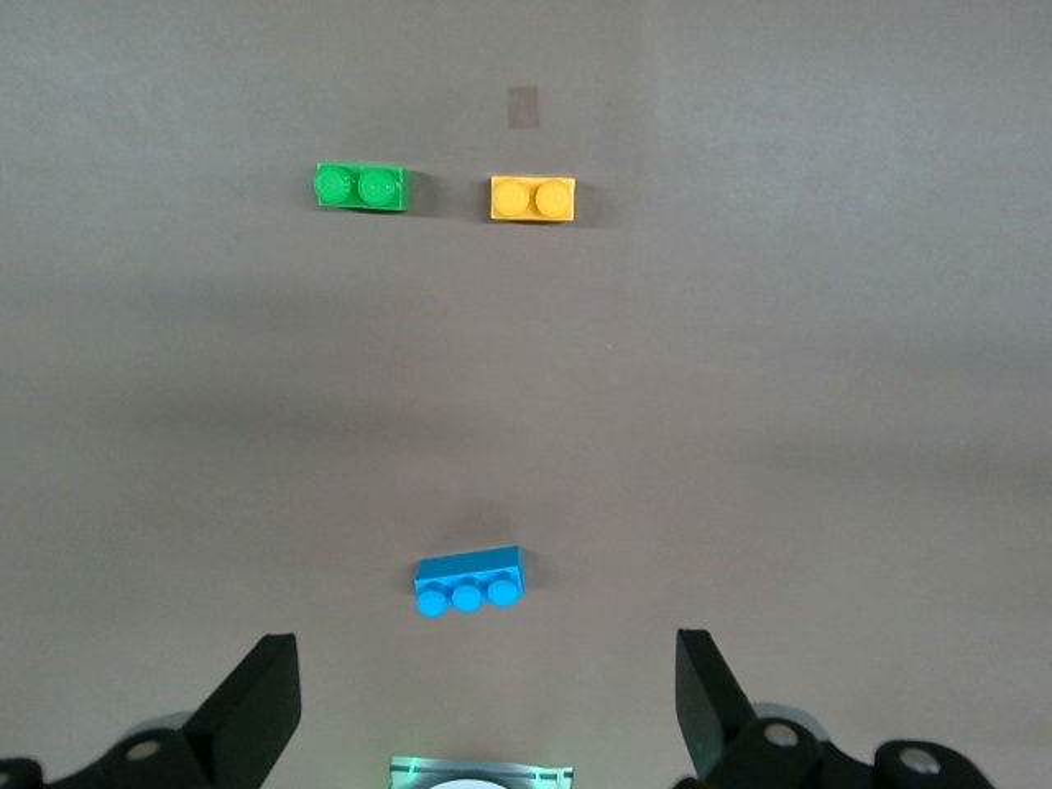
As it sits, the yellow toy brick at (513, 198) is 5.2 centimeters tall.
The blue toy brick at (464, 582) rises 5.3 centimeters from the table.
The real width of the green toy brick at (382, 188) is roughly 3.1 centimeters.
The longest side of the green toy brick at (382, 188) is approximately 6.8 centimeters.
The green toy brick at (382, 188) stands 4.9 centimeters high.
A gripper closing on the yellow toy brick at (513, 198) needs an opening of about 3.3 centimeters.
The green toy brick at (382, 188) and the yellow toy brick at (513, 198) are 9.7 centimeters apart.
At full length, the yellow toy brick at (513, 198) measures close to 5.9 centimeters.
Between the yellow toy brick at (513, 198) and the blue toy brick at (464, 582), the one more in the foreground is the yellow toy brick.
